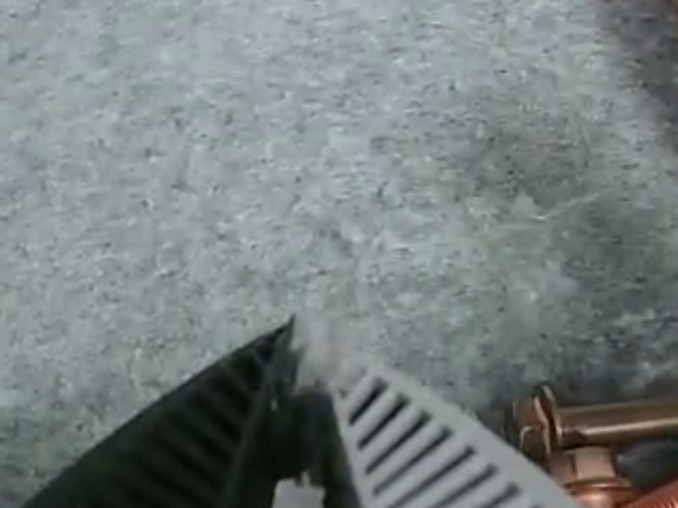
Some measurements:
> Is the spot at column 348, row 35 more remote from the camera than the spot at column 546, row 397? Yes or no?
yes
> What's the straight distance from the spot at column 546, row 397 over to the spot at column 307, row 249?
The estimated distance from the spot at column 307, row 249 to the spot at column 546, row 397 is 0.082 m.
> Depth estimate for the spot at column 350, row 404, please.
From the look of it, the spot at column 350, row 404 is 0.116 m from the camera.
